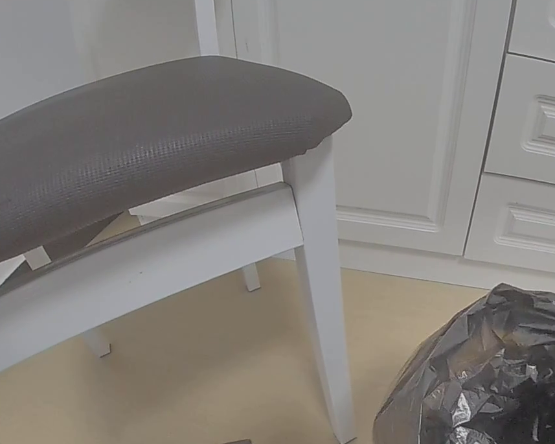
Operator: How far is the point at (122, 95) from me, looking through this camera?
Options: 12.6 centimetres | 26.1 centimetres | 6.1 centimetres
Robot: 26.1 centimetres
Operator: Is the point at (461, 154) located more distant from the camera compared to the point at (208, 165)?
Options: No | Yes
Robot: Yes
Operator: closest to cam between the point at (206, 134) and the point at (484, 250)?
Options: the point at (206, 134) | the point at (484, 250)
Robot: the point at (206, 134)
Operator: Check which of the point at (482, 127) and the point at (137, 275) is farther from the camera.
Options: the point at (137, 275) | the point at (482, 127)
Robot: the point at (482, 127)
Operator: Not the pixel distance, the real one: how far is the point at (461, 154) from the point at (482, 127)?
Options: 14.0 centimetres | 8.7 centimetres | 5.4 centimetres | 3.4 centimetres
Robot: 5.4 centimetres
